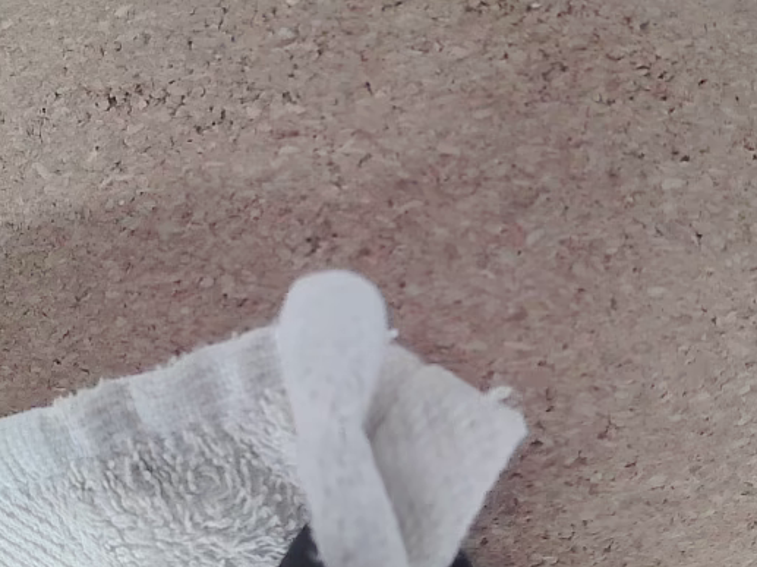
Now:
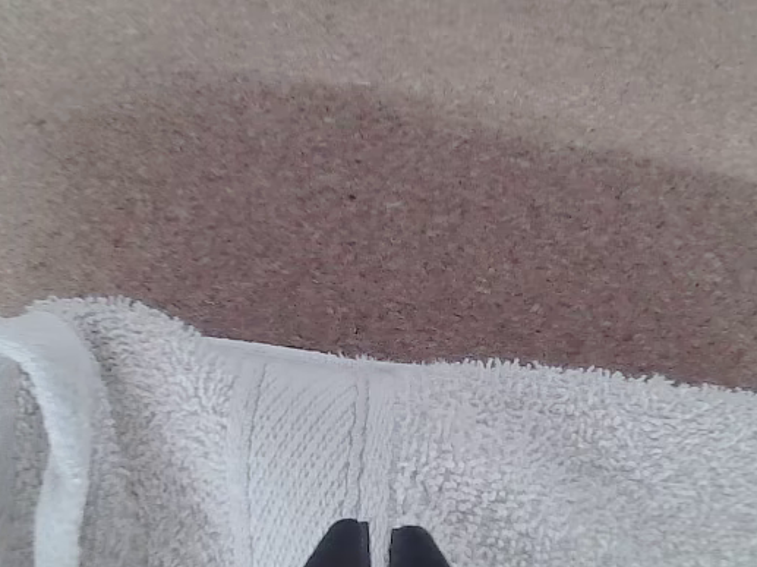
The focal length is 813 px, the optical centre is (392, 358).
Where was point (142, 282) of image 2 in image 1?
out of view
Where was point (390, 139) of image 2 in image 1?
out of view
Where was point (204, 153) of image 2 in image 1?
out of view
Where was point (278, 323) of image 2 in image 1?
out of view
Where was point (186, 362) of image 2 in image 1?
out of view
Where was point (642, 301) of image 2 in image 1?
out of view
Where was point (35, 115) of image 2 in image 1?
out of view
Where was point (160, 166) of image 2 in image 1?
out of view
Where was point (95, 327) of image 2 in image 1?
out of view
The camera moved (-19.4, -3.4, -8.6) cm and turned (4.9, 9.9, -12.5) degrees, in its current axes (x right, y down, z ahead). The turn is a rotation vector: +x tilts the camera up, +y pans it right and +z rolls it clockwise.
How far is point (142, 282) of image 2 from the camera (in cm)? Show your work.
Match in image 1: out of view, so can't triangulate
Depth: about 17.5 cm
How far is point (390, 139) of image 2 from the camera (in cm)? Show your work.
Match in image 1: out of view, so can't triangulate
Depth: about 17.7 cm
